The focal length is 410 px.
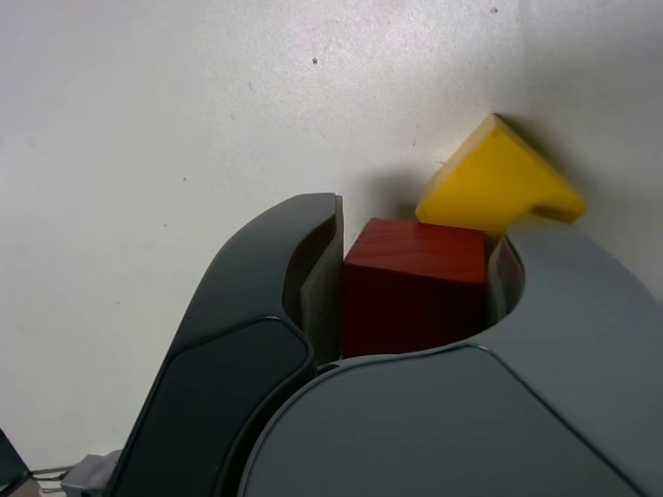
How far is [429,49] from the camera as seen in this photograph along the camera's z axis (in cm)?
15.0

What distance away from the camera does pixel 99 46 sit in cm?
19.4

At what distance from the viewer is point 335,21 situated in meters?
0.16

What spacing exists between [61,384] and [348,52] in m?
0.34

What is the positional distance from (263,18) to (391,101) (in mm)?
63

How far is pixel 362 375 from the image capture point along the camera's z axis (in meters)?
0.06

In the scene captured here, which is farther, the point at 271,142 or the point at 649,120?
the point at 271,142

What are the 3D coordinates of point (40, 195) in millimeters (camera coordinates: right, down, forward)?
(-179, -34, 249)

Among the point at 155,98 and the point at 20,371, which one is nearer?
the point at 155,98

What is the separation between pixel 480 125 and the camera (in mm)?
149

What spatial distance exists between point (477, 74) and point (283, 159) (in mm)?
88

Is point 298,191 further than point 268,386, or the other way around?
point 298,191

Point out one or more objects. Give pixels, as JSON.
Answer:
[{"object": "yellow cube", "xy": [495, 188]}, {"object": "red cube", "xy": [413, 285]}]

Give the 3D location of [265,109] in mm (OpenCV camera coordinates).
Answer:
(-28, -62, 180)

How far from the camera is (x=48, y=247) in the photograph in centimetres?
26.8

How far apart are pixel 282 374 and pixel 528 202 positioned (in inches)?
3.85

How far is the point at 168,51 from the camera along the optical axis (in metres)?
0.18

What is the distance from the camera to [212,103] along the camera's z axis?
187 millimetres
